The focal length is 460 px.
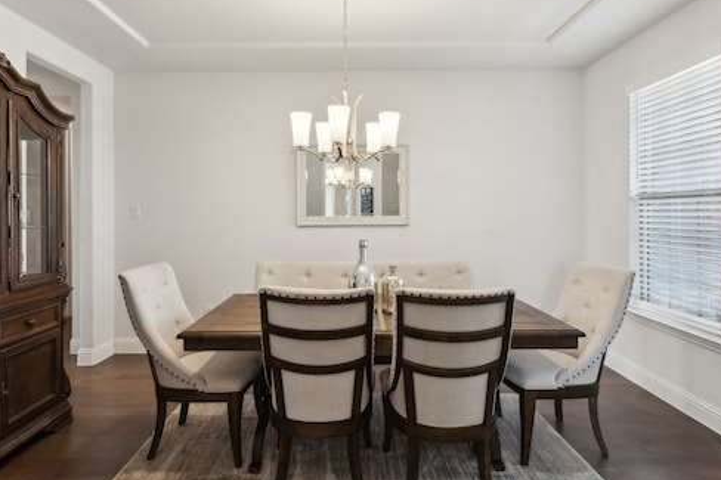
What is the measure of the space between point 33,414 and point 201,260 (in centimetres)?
182

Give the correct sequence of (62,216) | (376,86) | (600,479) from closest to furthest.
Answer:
(600,479) → (62,216) → (376,86)

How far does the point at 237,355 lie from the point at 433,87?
2834mm

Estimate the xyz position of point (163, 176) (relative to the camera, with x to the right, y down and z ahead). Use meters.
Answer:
(-1.76, -0.57, 4.05)

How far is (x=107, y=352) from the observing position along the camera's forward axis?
401cm

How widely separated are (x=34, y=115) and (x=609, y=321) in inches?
125

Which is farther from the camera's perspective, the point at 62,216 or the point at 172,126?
the point at 172,126

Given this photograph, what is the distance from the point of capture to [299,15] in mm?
2944

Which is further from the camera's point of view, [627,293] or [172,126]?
[172,126]

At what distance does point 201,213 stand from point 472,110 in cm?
258

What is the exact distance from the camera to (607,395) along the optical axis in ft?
10.7

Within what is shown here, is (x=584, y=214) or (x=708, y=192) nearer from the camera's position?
(x=708, y=192)

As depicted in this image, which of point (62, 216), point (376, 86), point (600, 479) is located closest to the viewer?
point (600, 479)

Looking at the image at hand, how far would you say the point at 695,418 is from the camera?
2.86m

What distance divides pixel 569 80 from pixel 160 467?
4.23m

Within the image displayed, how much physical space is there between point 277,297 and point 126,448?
1.44 meters

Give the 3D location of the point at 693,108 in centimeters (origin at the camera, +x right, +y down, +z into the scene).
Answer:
(208, -83, 289)

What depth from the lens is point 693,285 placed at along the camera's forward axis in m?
2.97

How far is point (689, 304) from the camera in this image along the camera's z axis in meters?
3.03

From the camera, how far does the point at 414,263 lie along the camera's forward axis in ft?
10.8

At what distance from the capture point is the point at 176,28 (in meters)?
3.14

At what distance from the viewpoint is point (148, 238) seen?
4.08 metres

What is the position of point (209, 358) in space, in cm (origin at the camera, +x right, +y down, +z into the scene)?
(-83, 64, 253)
